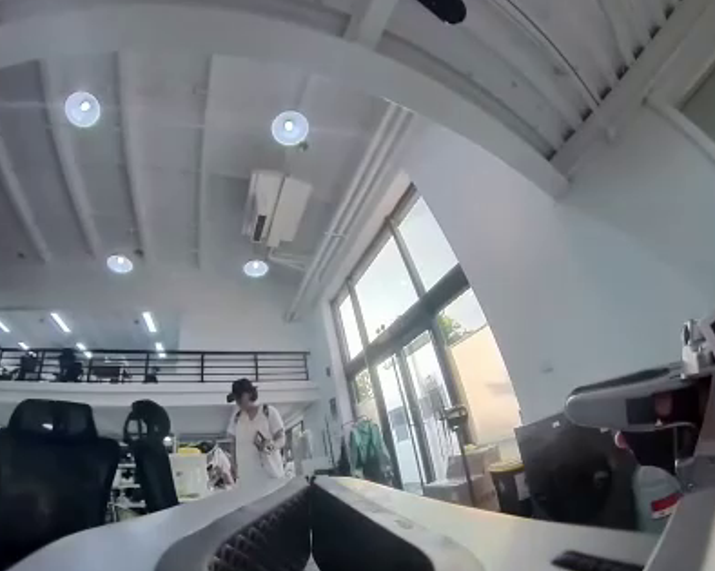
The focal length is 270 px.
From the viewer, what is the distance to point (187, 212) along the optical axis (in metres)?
5.518

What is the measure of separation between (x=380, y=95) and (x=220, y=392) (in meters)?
5.855

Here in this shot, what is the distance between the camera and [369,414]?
489.6cm

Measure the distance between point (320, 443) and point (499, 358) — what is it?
15.098ft

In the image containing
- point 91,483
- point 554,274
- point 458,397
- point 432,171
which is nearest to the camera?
point 91,483

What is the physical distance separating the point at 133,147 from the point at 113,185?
3.812 ft

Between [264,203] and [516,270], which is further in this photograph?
[264,203]

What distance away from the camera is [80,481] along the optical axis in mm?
496

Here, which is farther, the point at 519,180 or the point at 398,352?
the point at 398,352

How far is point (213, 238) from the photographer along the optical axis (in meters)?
6.114

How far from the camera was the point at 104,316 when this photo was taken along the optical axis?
5.065m

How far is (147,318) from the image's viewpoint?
5601mm

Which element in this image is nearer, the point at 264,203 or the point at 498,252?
the point at 498,252

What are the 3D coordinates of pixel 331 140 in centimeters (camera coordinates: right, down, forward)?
(-40.9, -270.1, 499.1)

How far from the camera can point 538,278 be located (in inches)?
94.92

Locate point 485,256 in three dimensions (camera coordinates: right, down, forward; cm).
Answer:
(134.9, -33.2, 292.2)

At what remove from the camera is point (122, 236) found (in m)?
5.263

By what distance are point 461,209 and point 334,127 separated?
2953mm

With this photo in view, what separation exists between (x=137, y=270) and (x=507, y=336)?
7.834 m

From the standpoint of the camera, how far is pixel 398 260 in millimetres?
4831

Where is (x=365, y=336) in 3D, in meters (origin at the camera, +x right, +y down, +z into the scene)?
(0.174, 0.985, 5.378)

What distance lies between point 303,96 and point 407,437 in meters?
5.811

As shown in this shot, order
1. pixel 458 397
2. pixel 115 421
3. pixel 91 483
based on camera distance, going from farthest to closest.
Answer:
pixel 115 421
pixel 458 397
pixel 91 483
